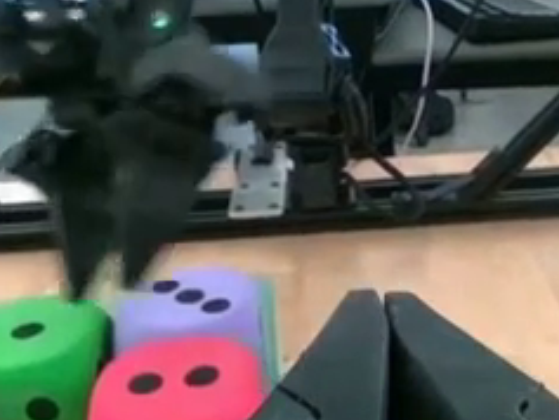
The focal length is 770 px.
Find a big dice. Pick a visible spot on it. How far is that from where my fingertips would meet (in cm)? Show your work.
Where the fingertips would meet: pixel (381, 319), depth ≈ 11.0 cm
Big dice: pixel (201, 303), depth ≈ 43.6 cm
Forward = object depth − fingertip depth = 43.6 − 11.0 = 32.6 cm
Right of the fingertips ≈ -7.2 cm
Down from the fingertips ≈ 4.8 cm
Straight-line distance = √(forward² + right² + down²) = √(32.6² + (-7.2)² + 4.8²) = 33.7 cm
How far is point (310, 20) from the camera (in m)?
0.64
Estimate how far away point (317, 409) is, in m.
0.07
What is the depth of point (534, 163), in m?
0.79
